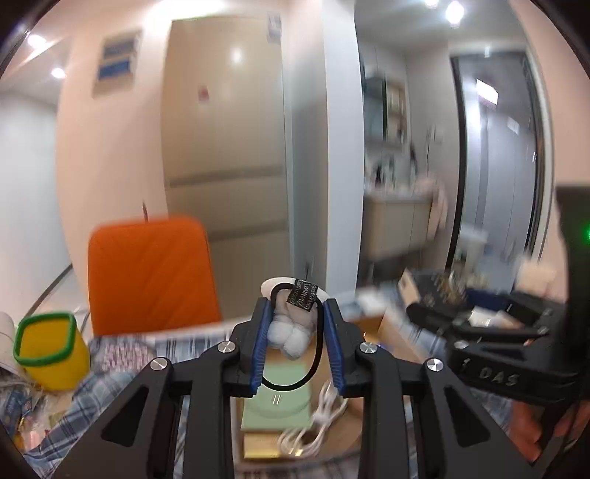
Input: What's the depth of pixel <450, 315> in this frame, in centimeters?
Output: 11.7 centimeters
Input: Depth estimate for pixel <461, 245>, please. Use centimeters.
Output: 182.1 centimeters
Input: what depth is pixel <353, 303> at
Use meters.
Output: 0.435 meters
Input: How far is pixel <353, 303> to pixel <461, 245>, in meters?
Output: 2.093 meters
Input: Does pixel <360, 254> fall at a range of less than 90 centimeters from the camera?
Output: no
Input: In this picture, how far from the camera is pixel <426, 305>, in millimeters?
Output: 139 millimeters
